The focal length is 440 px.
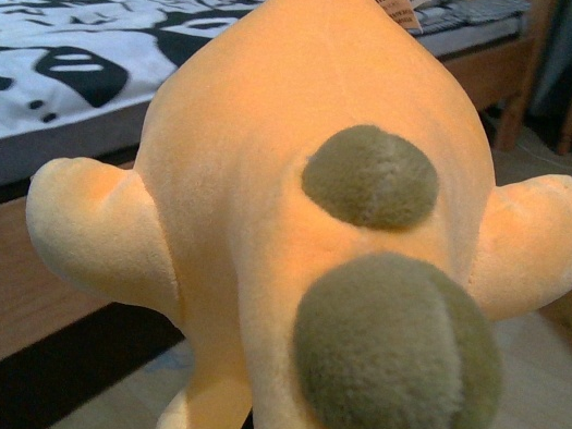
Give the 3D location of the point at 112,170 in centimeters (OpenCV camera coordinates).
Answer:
(-5.3, -1.3, 13.3)

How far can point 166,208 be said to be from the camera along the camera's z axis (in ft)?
0.39

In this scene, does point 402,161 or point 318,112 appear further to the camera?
point 318,112

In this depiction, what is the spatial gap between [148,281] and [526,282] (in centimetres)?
11.0

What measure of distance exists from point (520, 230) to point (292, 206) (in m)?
0.09

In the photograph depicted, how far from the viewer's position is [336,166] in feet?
0.21

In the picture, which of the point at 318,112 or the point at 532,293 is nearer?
the point at 318,112

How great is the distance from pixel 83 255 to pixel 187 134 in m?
0.04

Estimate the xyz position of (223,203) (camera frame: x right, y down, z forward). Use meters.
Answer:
(-0.014, -0.002, 0.098)

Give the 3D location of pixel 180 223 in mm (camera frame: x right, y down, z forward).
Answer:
(-28, 3, 115)

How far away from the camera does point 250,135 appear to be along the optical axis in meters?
0.10

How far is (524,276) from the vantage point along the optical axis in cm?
12.5

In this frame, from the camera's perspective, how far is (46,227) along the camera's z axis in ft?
0.40

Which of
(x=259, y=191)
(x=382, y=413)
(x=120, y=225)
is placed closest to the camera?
(x=382, y=413)

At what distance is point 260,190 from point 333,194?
0.060ft

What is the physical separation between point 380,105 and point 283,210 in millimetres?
45

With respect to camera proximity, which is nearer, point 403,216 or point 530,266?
point 403,216

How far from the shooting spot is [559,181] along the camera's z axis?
136 millimetres

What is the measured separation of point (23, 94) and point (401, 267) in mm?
375

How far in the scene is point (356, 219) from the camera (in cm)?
6.2

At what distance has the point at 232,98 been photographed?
10.7 cm

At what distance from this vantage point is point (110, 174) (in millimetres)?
130

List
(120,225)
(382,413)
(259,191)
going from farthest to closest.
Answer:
(120,225) → (259,191) → (382,413)
